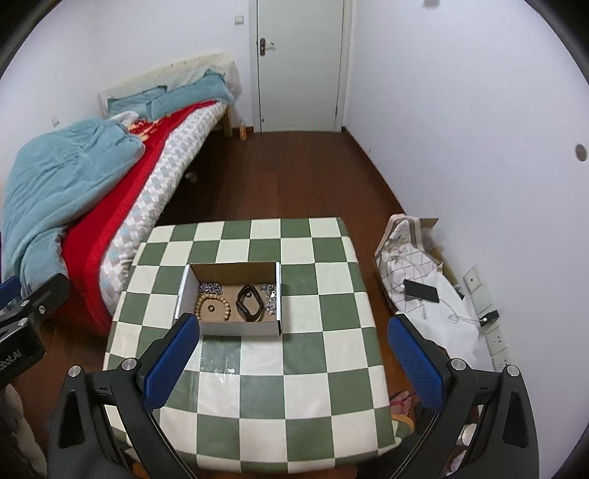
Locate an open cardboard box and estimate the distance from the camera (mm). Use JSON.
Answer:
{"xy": [239, 328], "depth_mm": 356}

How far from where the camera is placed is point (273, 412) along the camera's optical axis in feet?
0.984

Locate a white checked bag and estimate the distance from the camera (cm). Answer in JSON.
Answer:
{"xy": [405, 258], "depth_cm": 81.7}

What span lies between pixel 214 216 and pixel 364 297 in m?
1.055

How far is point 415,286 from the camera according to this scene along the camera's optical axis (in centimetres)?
72.5

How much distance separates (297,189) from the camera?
1.449 meters

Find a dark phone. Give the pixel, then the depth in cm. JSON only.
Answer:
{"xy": [422, 290], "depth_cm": 71.7}

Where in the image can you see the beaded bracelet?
[214,308]

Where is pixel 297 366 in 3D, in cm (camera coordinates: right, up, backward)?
(0.7, -19.9, -35.5)

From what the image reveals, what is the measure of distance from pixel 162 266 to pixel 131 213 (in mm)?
278

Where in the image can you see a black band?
(249, 303)

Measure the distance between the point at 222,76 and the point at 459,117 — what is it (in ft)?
6.174

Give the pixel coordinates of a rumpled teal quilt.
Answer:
(63, 184)

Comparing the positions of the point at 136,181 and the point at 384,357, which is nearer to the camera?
the point at 136,181

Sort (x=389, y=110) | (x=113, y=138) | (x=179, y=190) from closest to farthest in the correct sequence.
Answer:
(x=113, y=138)
(x=389, y=110)
(x=179, y=190)

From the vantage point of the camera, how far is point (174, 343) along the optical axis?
0.082 meters

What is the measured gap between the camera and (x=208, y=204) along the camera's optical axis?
1.336 meters

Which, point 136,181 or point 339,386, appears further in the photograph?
point 136,181

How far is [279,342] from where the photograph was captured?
15.12 inches

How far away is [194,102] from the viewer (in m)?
1.418

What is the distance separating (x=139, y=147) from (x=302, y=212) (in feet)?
3.080

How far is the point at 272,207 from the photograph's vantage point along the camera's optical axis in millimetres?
1317

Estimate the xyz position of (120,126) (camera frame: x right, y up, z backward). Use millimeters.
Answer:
(-873, 621, -765)
